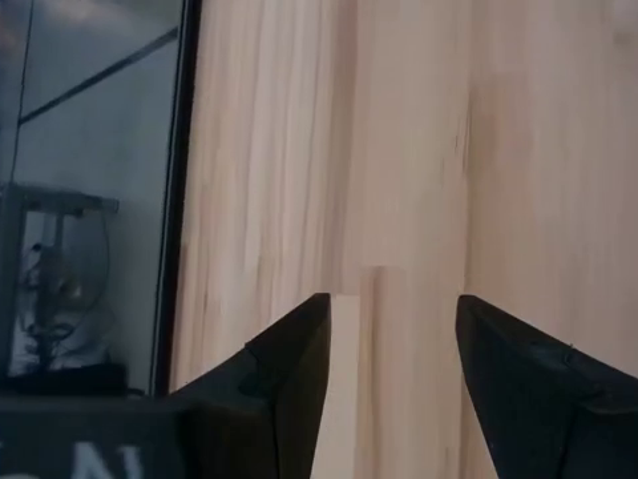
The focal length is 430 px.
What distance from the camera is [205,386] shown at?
0.06m

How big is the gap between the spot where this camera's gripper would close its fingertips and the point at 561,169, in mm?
232

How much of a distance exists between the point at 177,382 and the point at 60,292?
2758mm

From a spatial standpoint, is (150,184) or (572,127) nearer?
(572,127)

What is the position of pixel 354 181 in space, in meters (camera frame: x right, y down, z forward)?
(0.033, -0.053, 0.397)

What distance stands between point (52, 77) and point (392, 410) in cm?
469.2

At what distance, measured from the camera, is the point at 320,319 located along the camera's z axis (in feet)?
0.29

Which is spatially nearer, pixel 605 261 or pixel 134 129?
pixel 605 261

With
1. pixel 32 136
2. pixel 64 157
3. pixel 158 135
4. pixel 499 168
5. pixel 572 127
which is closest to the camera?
pixel 572 127

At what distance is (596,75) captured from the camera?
0.27 metres

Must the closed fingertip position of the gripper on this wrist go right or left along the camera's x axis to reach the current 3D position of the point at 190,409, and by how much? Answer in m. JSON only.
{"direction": "left", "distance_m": 0.031}

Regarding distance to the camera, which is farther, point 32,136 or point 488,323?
point 32,136

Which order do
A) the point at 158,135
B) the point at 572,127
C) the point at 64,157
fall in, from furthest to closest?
the point at 64,157 > the point at 158,135 > the point at 572,127

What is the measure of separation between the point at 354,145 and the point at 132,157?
2.77 meters

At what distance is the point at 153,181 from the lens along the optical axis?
2630 millimetres

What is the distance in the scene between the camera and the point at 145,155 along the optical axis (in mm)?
2733

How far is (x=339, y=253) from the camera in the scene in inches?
15.80

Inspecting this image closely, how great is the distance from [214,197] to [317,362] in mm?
481

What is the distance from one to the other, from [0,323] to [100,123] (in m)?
1.52

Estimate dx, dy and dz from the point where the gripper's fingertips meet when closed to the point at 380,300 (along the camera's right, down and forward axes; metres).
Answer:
(0.033, 0.032, 0.257)

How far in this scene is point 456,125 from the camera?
33.0 cm

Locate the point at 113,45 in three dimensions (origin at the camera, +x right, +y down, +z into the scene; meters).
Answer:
(-1.477, -1.403, 3.270)

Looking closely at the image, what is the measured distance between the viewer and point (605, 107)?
261mm

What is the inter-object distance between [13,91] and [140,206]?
309.6 centimetres

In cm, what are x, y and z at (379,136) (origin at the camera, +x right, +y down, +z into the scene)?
(5.5, -9.2, 38.1)

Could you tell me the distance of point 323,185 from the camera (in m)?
0.42

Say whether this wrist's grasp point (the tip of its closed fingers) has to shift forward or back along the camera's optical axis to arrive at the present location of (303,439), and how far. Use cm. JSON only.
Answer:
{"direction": "back", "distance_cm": 2.9}
